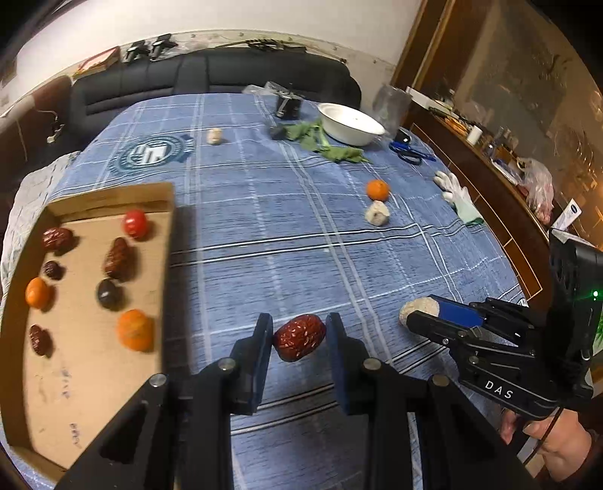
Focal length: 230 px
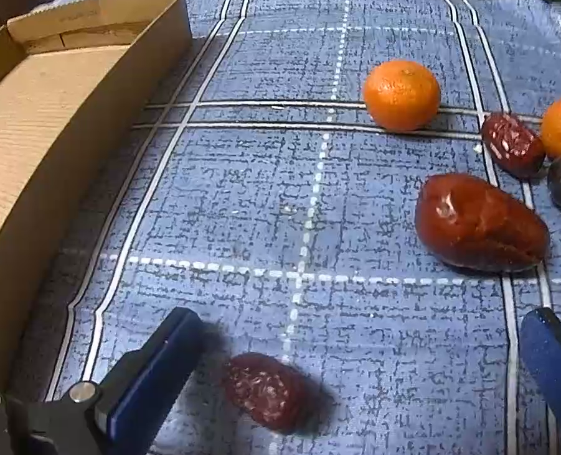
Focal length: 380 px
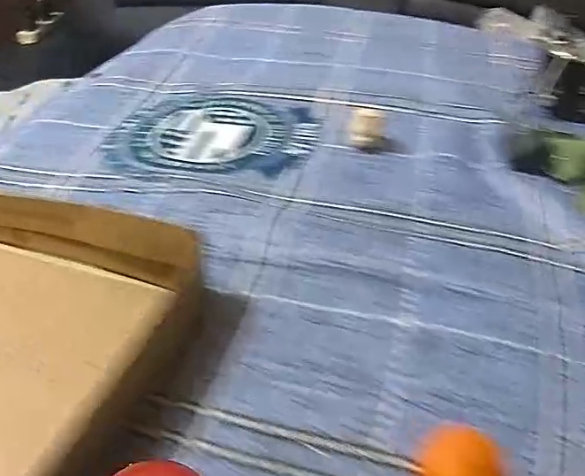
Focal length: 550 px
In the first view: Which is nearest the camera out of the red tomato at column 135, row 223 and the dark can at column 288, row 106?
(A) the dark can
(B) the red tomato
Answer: (B)
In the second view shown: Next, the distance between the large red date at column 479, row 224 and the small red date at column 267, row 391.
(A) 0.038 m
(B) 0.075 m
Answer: (B)
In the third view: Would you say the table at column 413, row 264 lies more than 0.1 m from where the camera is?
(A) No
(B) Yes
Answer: (B)
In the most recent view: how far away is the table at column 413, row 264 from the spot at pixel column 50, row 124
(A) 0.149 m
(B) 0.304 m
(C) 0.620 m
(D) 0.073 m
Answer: (B)
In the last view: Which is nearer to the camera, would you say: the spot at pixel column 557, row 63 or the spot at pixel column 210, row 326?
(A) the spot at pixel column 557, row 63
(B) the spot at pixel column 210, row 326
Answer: (B)
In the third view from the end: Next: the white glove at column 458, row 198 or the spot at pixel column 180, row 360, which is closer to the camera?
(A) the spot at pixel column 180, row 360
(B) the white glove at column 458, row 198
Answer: (A)
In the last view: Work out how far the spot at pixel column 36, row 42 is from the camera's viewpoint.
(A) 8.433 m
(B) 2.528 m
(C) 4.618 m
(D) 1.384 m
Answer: (D)
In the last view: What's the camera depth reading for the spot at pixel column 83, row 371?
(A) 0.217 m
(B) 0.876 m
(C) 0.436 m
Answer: (A)
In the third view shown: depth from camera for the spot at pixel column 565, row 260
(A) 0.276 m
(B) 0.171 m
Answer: (A)
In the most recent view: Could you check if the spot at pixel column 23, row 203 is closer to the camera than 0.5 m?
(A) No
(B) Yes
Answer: (B)
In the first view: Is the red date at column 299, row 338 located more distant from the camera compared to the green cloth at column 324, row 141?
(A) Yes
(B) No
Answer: (B)
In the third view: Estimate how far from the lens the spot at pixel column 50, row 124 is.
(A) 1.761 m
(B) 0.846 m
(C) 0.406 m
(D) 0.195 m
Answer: (C)
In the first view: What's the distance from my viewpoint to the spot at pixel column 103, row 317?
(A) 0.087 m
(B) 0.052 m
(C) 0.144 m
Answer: (C)
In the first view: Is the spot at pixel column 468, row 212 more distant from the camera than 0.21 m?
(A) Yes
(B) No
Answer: (A)
